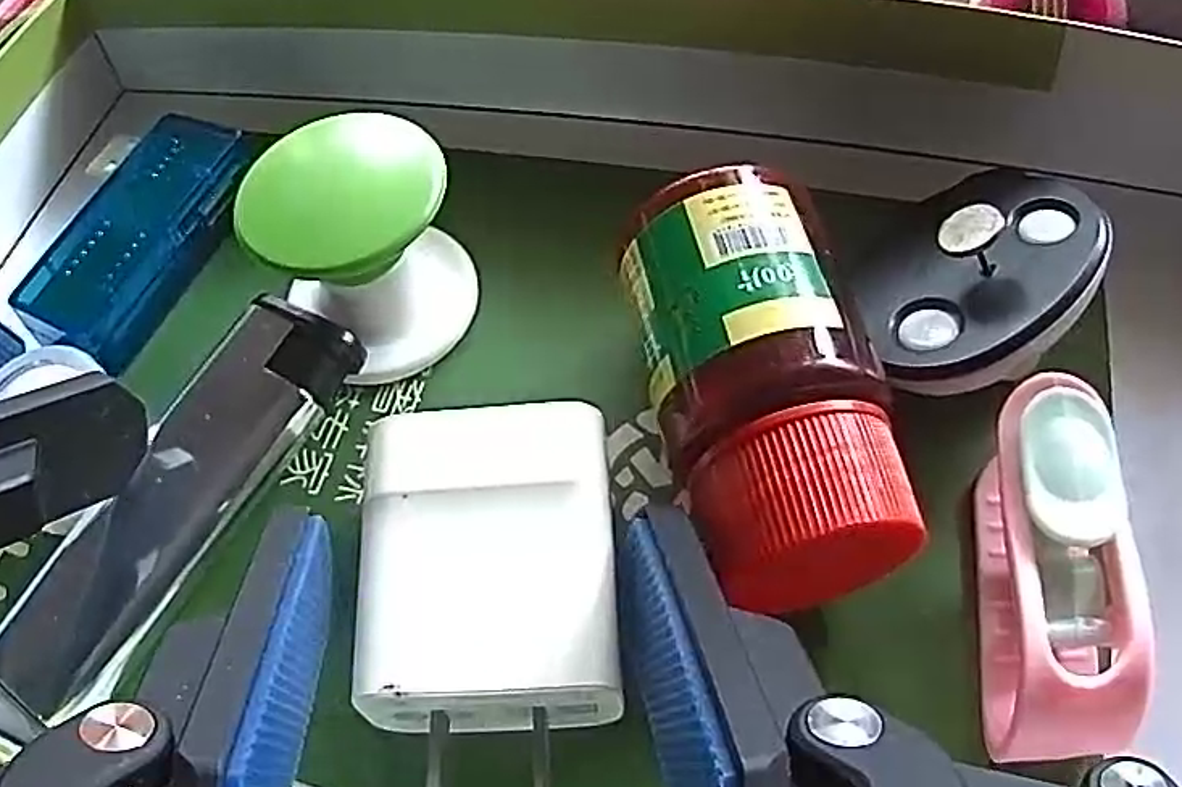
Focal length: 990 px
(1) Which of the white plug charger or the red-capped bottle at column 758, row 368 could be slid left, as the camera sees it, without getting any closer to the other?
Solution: the white plug charger
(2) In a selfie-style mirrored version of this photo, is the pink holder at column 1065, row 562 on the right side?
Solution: no
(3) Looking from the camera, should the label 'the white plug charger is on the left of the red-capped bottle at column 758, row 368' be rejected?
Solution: no
